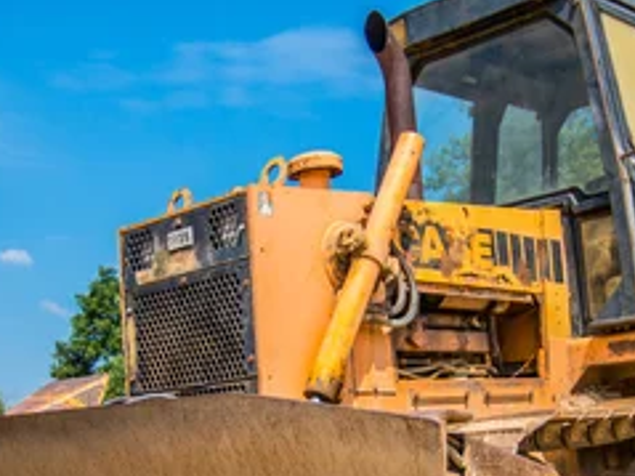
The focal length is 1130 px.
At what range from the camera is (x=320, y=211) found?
420 centimetres

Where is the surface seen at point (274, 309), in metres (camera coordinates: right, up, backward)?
(-0.15, -0.25, -3.97)

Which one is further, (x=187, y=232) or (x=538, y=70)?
(x=538, y=70)

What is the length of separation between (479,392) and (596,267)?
99cm

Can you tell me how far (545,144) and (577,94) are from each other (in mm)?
283

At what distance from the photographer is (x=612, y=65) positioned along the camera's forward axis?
5174 millimetres

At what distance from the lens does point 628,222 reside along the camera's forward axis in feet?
16.2

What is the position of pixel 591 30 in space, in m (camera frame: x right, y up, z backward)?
(1.22, 0.92, -5.14)

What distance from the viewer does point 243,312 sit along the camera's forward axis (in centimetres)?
398

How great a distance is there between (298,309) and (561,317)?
1469 millimetres

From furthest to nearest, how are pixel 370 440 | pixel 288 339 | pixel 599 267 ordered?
pixel 599 267 > pixel 288 339 > pixel 370 440

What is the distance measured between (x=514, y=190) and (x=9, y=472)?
106 inches

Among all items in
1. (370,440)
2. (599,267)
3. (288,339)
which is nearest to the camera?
(370,440)

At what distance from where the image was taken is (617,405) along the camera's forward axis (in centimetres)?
446

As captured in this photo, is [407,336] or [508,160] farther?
[508,160]

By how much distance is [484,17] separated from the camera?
544 cm

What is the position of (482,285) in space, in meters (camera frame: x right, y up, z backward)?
(0.68, -0.20, -4.64)

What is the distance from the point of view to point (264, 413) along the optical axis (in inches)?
128

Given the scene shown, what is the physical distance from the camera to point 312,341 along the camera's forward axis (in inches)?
158

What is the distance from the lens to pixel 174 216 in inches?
172

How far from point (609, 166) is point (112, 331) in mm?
25794

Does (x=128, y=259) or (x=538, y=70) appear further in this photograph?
(x=538, y=70)

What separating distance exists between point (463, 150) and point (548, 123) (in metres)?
0.48
